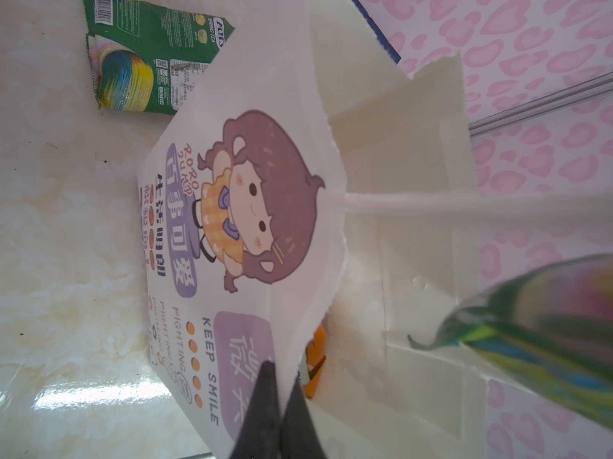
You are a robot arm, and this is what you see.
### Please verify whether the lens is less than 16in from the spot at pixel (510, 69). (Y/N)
N.

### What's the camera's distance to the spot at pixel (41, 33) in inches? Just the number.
8.7

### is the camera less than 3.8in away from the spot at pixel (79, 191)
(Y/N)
N.

